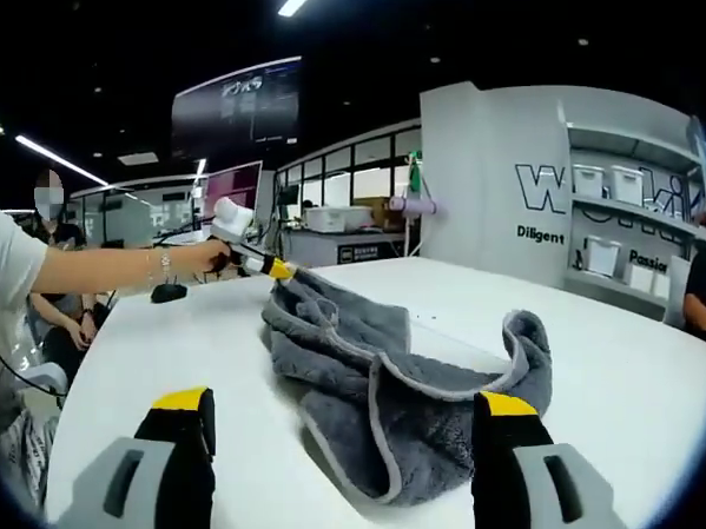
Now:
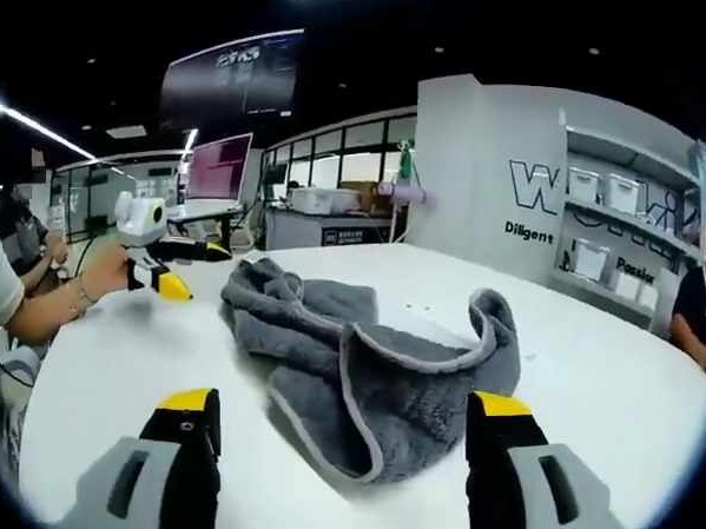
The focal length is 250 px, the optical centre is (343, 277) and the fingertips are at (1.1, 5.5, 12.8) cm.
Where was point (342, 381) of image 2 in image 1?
[369, 407]
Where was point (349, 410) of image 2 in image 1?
[374, 435]
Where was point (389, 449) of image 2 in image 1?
[409, 473]
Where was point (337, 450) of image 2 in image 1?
[361, 472]
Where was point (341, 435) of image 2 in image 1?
[366, 458]
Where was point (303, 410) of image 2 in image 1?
[331, 434]
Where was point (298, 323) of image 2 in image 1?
[332, 350]
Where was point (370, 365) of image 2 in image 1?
[397, 393]
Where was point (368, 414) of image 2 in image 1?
[392, 438]
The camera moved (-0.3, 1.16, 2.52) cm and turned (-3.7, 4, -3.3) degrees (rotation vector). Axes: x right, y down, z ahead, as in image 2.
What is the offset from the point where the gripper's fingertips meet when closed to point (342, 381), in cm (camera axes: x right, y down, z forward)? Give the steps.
In image 1: (369, 407)
Lens distortion: small
With the camera's turn undone = (369, 407) rotated by (3.7, -4, 3.3) degrees = (344, 387)
Disparity in y = 387 - 381 = 6 px, too small to triangulate
Estimated depth: about 17.9 cm
Right of the camera: about -0.1 cm
Down from the camera: about 7.9 cm
From the fingertips = (right, down, depth) - fingertips = (-0.1, 7.9, 17.9) - (1.1, 5.5, 12.8) = (-1.2, 2.4, 5.1) cm
Between the fingers? no
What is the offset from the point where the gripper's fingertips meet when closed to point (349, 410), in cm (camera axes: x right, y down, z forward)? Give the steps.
In image 1: (374, 435)
Lens distortion: too large to triangulate
Estimated depth: about 16.0 cm
Right of the camera: about 0.4 cm
Down from the camera: about 9.5 cm
From the fingertips = (right, down, depth) - fingertips = (0.4, 9.5, 16.0) - (1.1, 5.5, 12.8) = (-0.7, 4.0, 3.2) cm
Between the fingers? no
